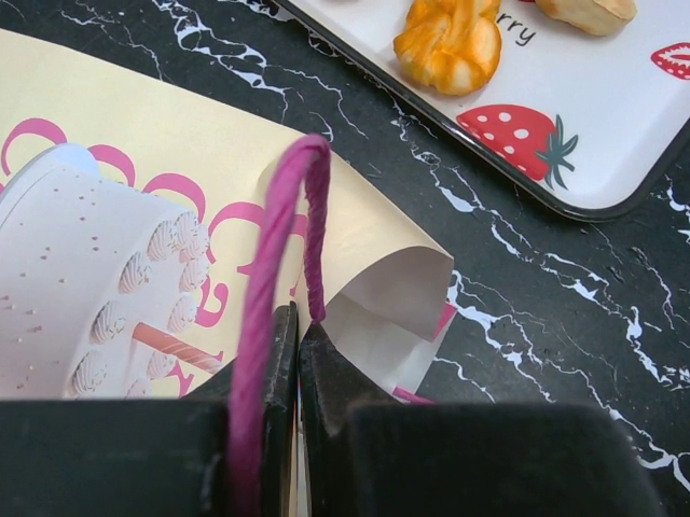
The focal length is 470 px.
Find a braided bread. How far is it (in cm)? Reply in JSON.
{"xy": [450, 40], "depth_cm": 30.9}
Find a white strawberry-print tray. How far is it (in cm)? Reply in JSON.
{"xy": [582, 115], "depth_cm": 32.3}
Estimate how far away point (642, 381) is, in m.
0.292
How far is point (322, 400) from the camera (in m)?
0.077
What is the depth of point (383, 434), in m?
0.032
